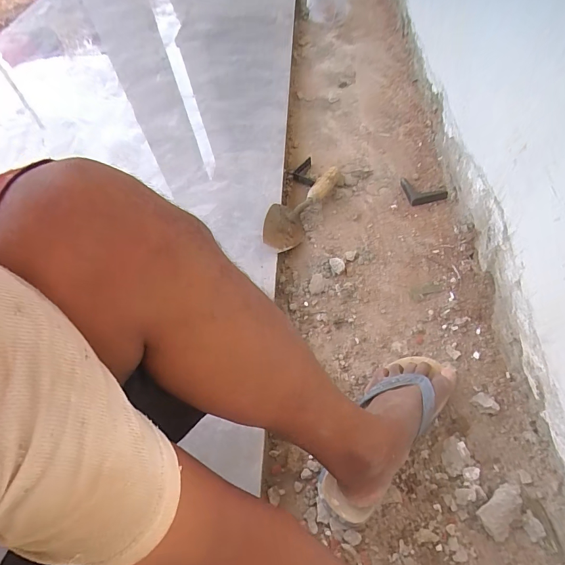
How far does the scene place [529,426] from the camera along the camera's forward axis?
0.507 meters

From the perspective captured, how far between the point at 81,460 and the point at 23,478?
0.97 inches

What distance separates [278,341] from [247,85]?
3.037 feet

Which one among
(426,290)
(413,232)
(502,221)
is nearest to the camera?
(502,221)

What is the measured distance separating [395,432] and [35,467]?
0.375m

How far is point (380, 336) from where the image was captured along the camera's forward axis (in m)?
0.618

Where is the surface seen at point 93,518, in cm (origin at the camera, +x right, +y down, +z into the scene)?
(-9.5, 11.8, 18.5)

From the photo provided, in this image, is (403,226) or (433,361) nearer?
(433,361)

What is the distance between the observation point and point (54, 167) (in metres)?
0.204

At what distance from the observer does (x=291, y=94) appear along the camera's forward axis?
1017mm

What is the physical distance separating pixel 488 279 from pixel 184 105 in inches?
35.22

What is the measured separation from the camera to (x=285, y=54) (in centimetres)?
101.6

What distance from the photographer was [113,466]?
193 mm

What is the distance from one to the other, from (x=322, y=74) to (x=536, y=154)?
0.749 m

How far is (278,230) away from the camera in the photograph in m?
0.704

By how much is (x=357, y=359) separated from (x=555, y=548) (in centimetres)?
31.8

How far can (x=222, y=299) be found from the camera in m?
0.254

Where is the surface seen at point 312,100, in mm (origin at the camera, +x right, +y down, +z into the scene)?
(83, -504, 1021)

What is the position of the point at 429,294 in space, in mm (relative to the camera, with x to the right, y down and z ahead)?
(258, 21, 648)

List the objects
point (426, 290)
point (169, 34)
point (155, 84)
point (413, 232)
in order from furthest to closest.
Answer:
1. point (169, 34)
2. point (155, 84)
3. point (413, 232)
4. point (426, 290)

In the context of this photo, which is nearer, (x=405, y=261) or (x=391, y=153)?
(x=405, y=261)

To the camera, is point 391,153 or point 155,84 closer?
point 391,153

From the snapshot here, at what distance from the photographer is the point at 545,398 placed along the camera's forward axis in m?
0.455
